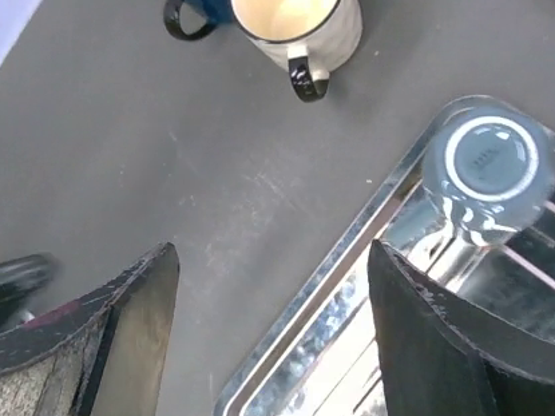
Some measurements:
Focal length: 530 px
Looking at the spot at 118,380 and the spot at 210,145, the camera sits closer to the spot at 118,380.
